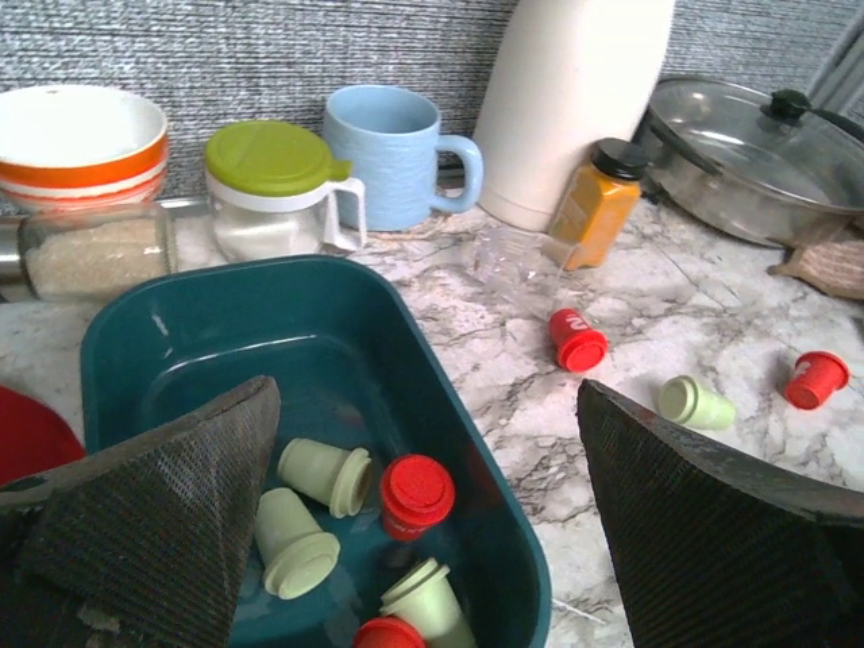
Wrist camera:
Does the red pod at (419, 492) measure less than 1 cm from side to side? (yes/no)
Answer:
no
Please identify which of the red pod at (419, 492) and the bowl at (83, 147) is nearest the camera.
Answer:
the red pod
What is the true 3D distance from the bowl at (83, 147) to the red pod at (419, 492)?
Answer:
roughly 349 mm
